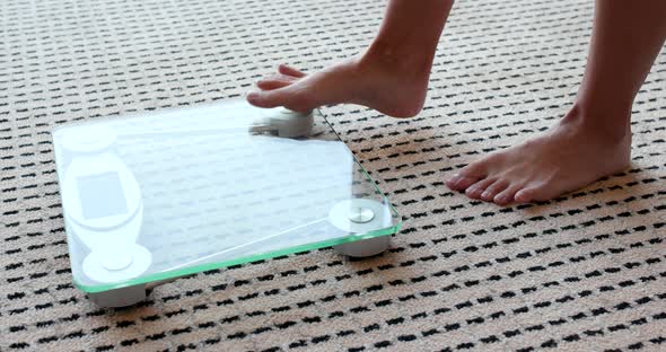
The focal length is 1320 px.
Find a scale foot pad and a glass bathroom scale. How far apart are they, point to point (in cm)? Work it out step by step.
Scale foot pad: pixel (120, 297), depth ≈ 113.6 cm
Glass bathroom scale: pixel (209, 195), depth ≈ 123.9 cm
Difference across the image ≈ 10.9 cm
Depth difference = 123.9 − 113.6 = 10.3 cm
Straight-line distance = √(difference across the image² + depth difference²) = √(10.9² + 10.3²) = 15.0 cm
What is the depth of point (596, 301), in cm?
116.6
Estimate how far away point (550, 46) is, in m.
1.636
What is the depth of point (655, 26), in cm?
124.2
